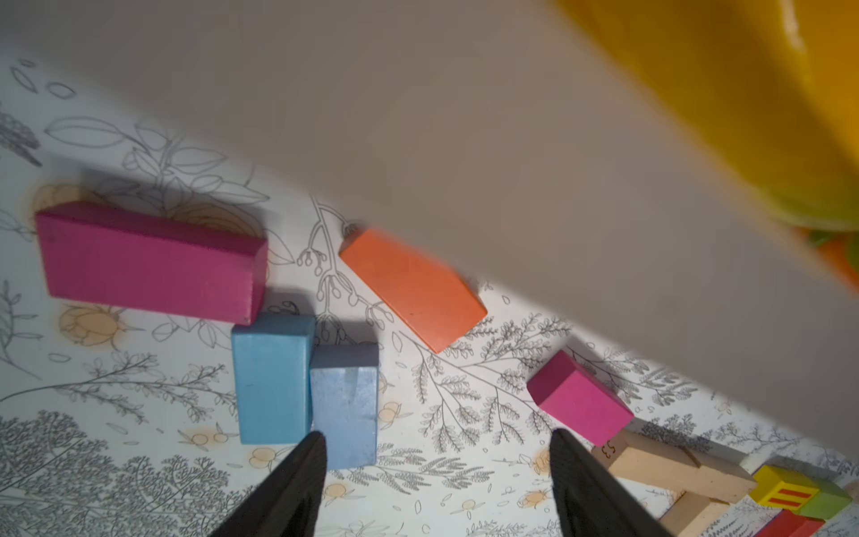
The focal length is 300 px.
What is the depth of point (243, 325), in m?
0.119
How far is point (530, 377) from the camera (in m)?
0.168
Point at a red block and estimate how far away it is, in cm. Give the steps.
Pixel: (117, 258)
Edges: (141, 308), (155, 217)
Size in the image = √((155 - 141)² + (308 - 217)²) = 92 px
True size ≈ 3.0 cm
Depth = focal length · true size / size in the image = 300 · 3.0 / 92 = 9.8 cm
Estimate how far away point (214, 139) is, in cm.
10.2
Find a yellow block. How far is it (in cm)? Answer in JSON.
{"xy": [785, 489], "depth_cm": 24.3}
